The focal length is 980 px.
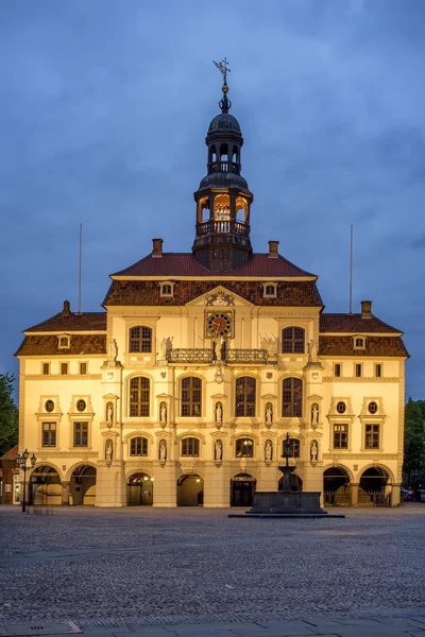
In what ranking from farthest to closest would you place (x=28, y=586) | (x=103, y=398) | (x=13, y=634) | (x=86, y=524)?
(x=103, y=398) → (x=86, y=524) → (x=28, y=586) → (x=13, y=634)

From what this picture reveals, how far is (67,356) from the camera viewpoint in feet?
251

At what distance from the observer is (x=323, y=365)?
7575 cm

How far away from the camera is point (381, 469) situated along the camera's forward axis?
250ft

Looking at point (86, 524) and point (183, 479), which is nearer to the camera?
point (86, 524)

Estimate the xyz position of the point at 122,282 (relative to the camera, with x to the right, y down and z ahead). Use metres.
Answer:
(-6.97, -2.76, 76.38)

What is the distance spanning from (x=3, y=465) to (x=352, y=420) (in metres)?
27.7

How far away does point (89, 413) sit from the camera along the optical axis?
75938 mm

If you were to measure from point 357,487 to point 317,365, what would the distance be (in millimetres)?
9995

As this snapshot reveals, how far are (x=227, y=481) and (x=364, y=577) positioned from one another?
5281cm

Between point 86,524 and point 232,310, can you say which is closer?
point 86,524

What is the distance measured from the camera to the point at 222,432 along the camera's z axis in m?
73.2

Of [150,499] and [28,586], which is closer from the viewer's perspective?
[28,586]

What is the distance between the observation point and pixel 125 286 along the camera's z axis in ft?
250

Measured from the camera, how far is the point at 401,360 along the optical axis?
250 feet

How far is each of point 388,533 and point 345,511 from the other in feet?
88.4

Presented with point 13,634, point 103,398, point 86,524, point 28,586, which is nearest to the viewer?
point 13,634

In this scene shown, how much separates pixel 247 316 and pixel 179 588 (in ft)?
187

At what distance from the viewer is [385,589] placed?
1852cm

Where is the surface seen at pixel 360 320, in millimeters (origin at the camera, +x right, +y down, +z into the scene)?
(11863, 128, 78750)

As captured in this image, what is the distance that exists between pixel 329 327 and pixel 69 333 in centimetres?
2049

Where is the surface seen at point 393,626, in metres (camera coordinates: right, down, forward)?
(2.56, 4.36, 13.89)

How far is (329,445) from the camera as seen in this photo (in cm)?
7550
